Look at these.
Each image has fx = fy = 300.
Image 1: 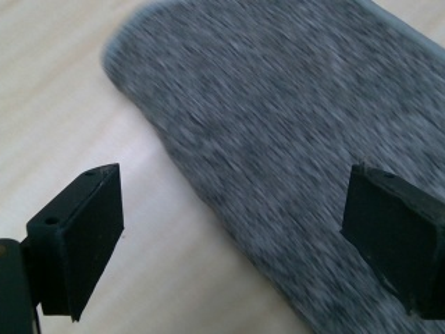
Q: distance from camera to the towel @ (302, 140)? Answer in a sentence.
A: From the look of it, the towel @ (302, 140) is 14.8 cm from the camera.
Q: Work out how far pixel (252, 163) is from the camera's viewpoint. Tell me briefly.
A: Pixel (252, 163) appears at a camera distance of 14.7 cm.
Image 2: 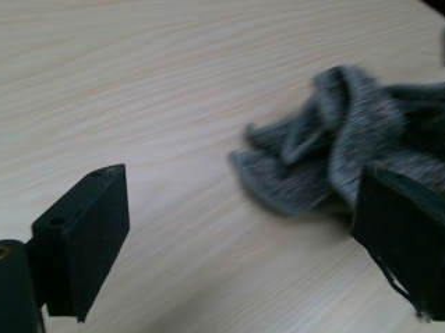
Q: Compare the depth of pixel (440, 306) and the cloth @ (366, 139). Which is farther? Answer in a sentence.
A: Comparing pixel (440, 306) with the cloth @ (366, 139), the object at greater depth is the cloth @ (366, 139).
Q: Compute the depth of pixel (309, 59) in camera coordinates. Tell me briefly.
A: Pixel (309, 59) sits 29.3 cm from the camera.
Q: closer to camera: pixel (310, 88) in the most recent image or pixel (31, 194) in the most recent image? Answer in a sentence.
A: Checking pixel (310, 88) in the most recent image against pixel (31, 194) in the most recent image, the one with less depth is pixel (31, 194) in the most recent image.
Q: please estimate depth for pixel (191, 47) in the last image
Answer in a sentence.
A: The distance from the camera to pixel (191, 47) in the last image is 25.3 cm.
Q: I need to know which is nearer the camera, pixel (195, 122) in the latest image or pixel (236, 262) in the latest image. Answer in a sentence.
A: Of pixel (195, 122) in the latest image and pixel (236, 262) in the latest image, the one in front from the camera's view is pixel (236, 262) in the latest image.
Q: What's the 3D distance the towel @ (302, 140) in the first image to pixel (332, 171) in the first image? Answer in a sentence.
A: The actual distance between the towel @ (302, 140) in the first image and pixel (332, 171) in the first image is close to 2.1 cm.
